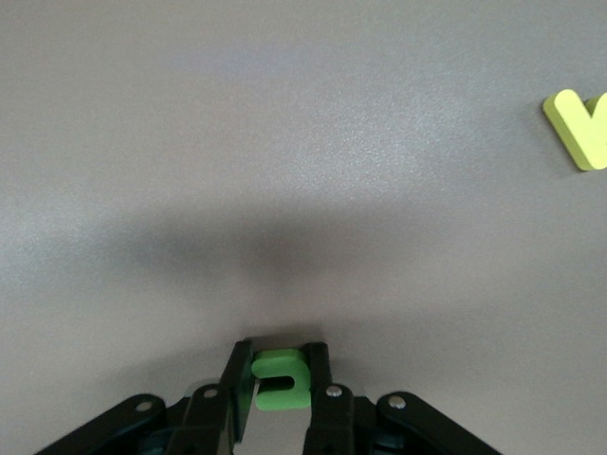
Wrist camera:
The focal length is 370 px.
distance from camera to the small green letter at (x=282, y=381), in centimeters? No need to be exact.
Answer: 15
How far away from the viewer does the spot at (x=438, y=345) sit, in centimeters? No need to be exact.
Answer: 15
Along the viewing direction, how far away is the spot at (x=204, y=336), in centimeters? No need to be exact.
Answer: 16
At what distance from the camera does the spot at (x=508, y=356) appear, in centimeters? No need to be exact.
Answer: 15
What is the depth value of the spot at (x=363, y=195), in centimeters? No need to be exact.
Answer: 15
